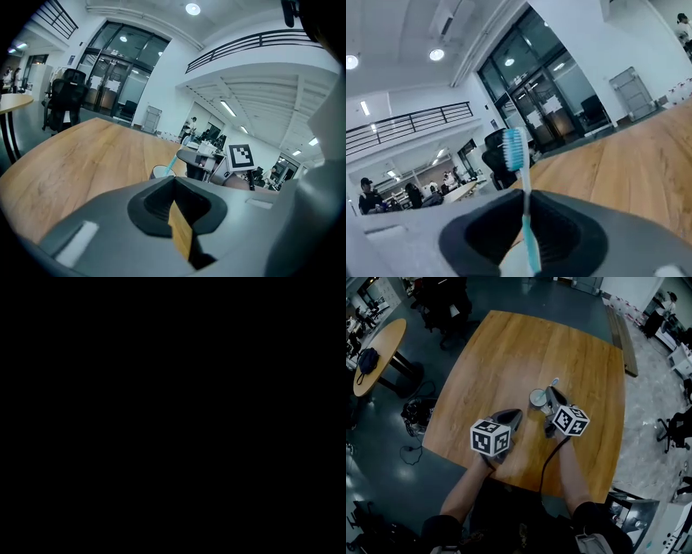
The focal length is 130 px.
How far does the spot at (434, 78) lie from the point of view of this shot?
530 cm.
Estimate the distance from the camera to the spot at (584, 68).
284 cm.
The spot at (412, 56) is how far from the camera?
402 cm.
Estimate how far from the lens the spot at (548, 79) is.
374 cm.
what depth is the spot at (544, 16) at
280 cm.
